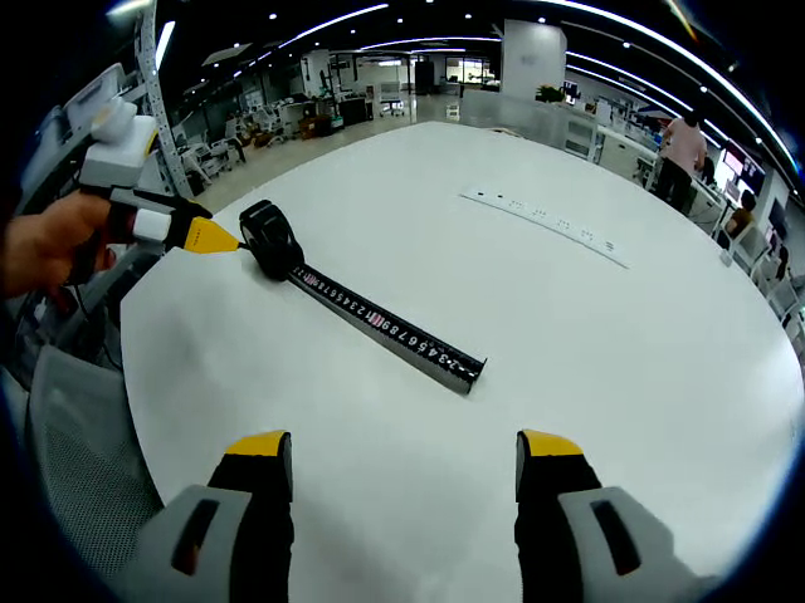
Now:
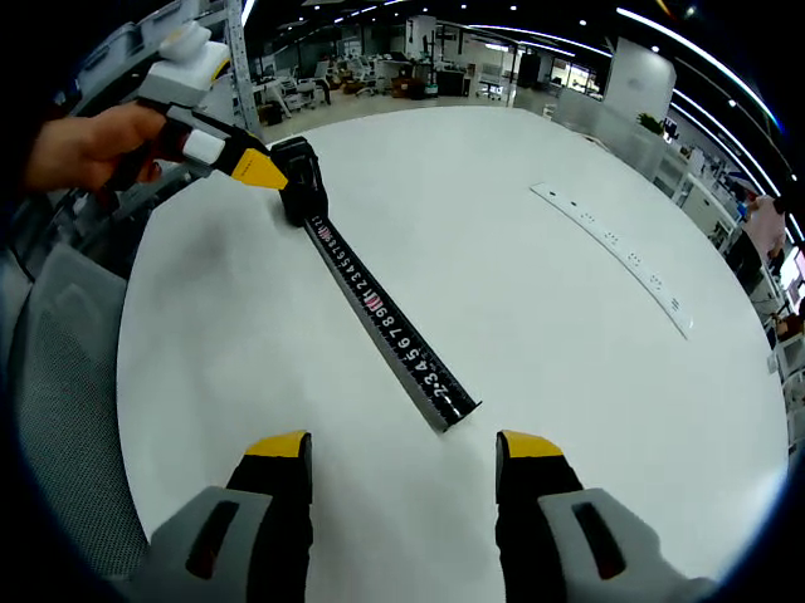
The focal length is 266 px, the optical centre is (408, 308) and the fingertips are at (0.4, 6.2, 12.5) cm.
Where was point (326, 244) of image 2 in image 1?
[316, 288]
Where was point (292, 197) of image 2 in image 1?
[267, 256]
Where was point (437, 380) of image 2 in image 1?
[448, 357]
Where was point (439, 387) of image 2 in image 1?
[452, 362]
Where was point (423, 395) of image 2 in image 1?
[442, 371]
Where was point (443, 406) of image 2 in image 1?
[461, 373]
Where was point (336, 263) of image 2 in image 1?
[332, 300]
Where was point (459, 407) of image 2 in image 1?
[472, 370]
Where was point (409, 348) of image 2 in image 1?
[418, 343]
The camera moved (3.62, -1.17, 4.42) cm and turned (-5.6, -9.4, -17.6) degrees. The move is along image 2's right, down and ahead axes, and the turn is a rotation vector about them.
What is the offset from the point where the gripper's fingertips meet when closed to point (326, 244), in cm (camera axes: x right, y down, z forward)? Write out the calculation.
Match in image 1: (316, 288)
Lens distortion: small
Without the rotation = (316, 288) rotated by (5.6, 9.4, 17.6) degrees = (375, 243)
Parallax in x = 375 - 326 = 49 px
Pixels from centre = 375 - 408 = -33 px
Depth = (focal length * move right - pixels from centre * move ahead) / parallax = (266 * 3.62 - (-33) * 4.42) / 49 = (962.92 - (-145.86)) / 49 = 1108.78 / 49 = 22.6 cm
Right of the camera ~ -7.4 cm
Down from the camera ~ -5.8 cm
Offset = (right, down, depth) - fingertips = (-7.4, -5.8, 22.6) - (0.4, 6.2, 12.5) = (-7.8, -12.0, 10.1) cm
Between the fingers? no
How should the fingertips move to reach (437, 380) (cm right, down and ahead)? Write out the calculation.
Match in image 1: (448, 357)
Lens distortion: small
Without the rotation = (448, 357) rotated by (5.6, 9.4, 17.6) degrees = (479, 349)
Parallax in x = 479 - 437 = 42 px
Pixels from centre = 479 - 408 = 71 px
Depth = (focal length * move right - pixels from centre * move ahead) / parallax = (266 * 3.62 - 71 * 4.42) / 42 = (962.92 - 313.82) / 42 = 649.1 / 42 = 15.5 cm
Right of the camera = (x - centre x) * depth / focal length = (437 - 408) * 15.5 / 266 = 1.7 cm
Down from the camera = (y - centre y) * depth / focal length = (380 - 308) * 15.5 / 266 = 4.2 cm
Offset = (right, down, depth) - fingertips = (1.7, 4.2, 15.5) - (0.4, 6.2, 12.5) = (1.3, -2.0, 3.0) cm
Between the fingers? no
